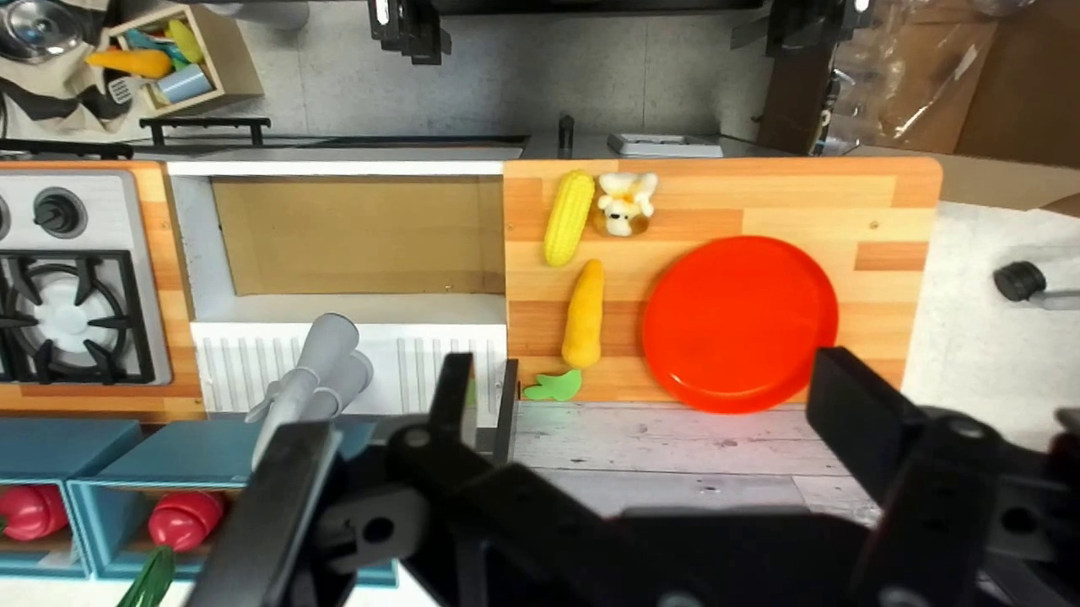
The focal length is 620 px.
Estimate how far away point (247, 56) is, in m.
1.135
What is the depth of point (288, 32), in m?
1.117
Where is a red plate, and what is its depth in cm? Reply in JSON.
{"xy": [742, 325], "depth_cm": 60.8}
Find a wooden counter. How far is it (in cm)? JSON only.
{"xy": [877, 203], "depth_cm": 56.9}
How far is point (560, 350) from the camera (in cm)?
62.8
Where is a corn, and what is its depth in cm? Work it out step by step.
Position in the image: (570, 218)
Endpoints: (551, 265), (583, 171)
Span in the image = sqrt((583 - 551)^2 + (265 - 171)^2) = 99 px
True span ≈ 9.0 cm
Depth = focal length * true span / span in the image = 620 * 9.0 / 99 = 56.4 cm
